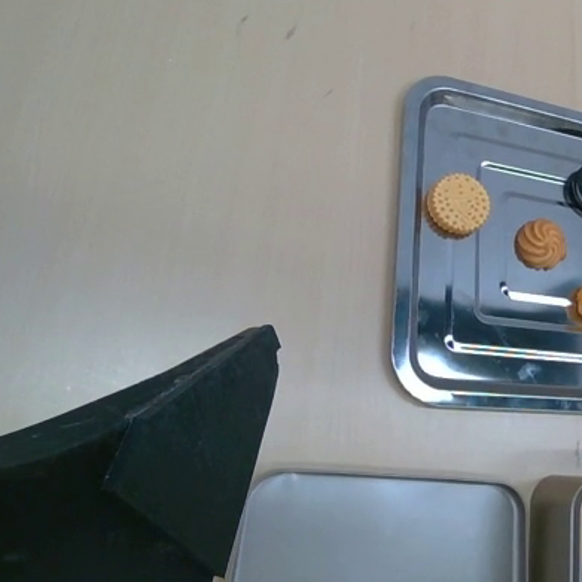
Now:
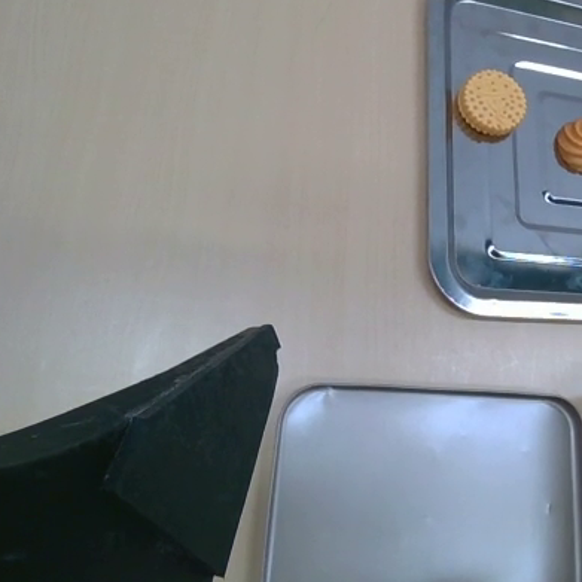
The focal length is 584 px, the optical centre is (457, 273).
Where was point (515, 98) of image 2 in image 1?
[480, 201]
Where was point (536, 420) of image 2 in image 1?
[483, 505]
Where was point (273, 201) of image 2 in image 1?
[250, 294]
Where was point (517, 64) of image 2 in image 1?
[484, 165]
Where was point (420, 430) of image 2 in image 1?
[374, 514]
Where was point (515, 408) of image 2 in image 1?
[464, 493]
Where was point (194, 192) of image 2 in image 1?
[177, 285]
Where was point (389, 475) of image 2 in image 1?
[343, 556]
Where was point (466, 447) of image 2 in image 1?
[416, 530]
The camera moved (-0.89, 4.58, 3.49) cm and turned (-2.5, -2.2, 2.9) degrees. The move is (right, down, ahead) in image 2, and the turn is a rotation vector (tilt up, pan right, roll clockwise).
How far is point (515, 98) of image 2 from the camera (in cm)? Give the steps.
In image 1: (480, 201)
Lens distortion: small
Without the rotation = (480, 201) rotated by (2.5, 2.2, -2.9) degrees = (498, 173)
Disparity in y = 173 - 98 = 75 px
Pixels from centre = 173 - 273 = -100 px
Depth = (focal length × move down - pixels from centre × move ahead) / disparity = (584 × 4.58 - (-100) × 3.49) / 75 = (2674.72 - (-349)) / 75 = 3023.72 / 75 = 40.3 cm
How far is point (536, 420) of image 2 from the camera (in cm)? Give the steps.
In image 1: (483, 505)
Lens distortion: small
Without the rotation = (483, 505) rotated by (2.5, 2.2, -2.9) degrees = (516, 474)
Disparity in y = 474 - 420 = 54 px
Pixels from centre = 474 - 273 = 201 px
Depth = (focal length × move down - pixels from centre × move ahead) / disparity = (584 × 4.58 - 201 × 3.49) / 54 = (2674.72 - 701.49) / 54 = 1973.23 / 54 = 36.5 cm
